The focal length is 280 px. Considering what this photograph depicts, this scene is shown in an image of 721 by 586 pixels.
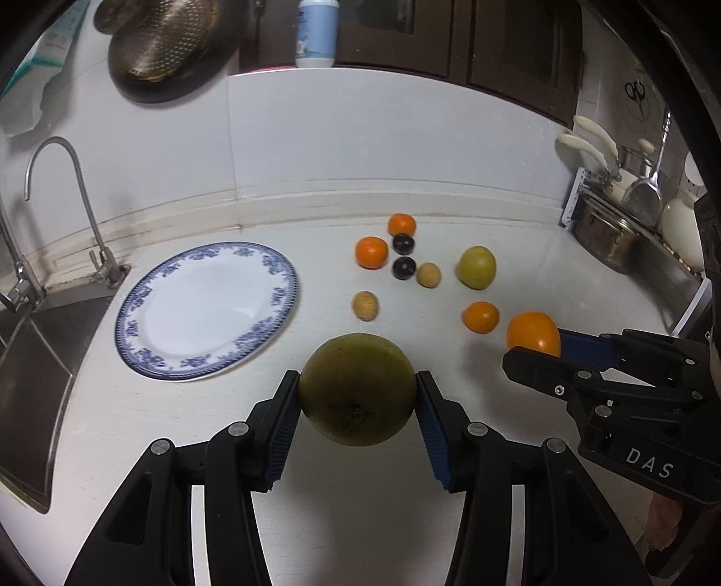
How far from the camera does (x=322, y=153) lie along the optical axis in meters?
0.38

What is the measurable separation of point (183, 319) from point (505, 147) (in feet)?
1.92

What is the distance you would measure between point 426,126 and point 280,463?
471mm

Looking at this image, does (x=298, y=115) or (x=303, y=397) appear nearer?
(x=303, y=397)

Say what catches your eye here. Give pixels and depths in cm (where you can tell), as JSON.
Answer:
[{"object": "strainer", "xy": [162, 45]}, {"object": "sink", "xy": [27, 361]}, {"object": "tap", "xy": [80, 180]}, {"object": "large green pear", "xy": [358, 388], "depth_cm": 9.5}, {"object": "blue-rimmed white plate", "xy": [149, 361], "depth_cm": 19.7}]

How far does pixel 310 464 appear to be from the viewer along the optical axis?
16.3 cm

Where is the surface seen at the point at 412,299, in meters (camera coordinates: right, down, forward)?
(0.059, -0.007, 0.296)

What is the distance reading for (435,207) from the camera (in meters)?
0.46

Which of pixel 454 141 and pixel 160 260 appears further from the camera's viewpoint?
pixel 454 141

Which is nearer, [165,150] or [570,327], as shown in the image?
[570,327]

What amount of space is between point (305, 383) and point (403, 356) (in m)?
0.04

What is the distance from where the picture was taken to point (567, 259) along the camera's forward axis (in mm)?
412

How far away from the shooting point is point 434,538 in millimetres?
125

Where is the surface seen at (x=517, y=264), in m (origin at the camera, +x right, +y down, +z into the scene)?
(0.248, -0.064, 0.375)

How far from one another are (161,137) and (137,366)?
0.34m

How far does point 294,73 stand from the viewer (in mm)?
279

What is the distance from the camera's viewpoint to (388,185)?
0.43m

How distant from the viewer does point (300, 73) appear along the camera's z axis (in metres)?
0.28
